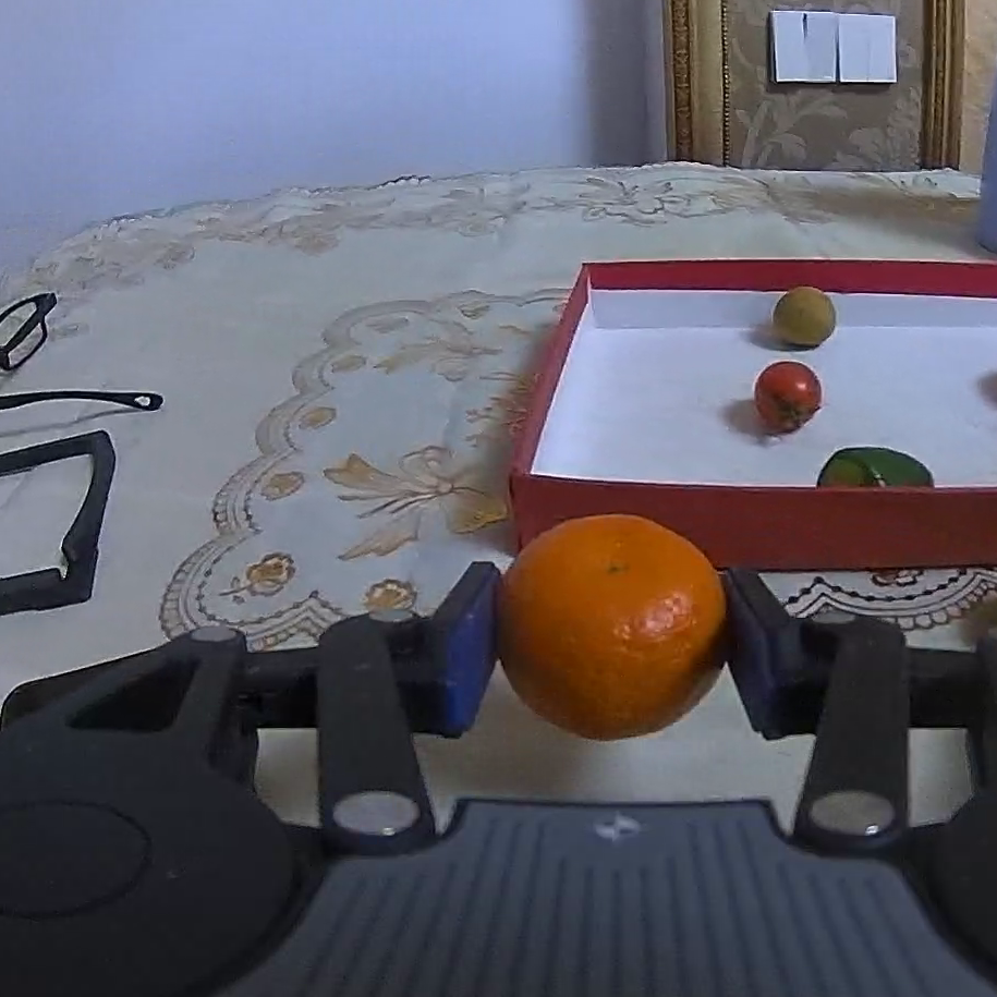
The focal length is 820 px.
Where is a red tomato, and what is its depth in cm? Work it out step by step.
Location: (787, 394)
Edge pixels: (788, 362), (788, 433)
Apparent span = 433 - 362 = 71 px
True span ≈ 2.7 cm
Distance = focal length · true span / apparent span = 820 · 2.7 / 71 = 31.2 cm
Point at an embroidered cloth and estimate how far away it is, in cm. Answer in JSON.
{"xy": [311, 371], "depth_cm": 38.3}
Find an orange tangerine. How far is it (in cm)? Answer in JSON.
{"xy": [610, 627], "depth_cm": 11.9}
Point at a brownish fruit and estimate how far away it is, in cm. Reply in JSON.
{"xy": [803, 316], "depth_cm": 36.5}
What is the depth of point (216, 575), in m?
0.246
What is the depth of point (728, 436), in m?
0.313
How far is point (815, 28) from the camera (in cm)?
90.9
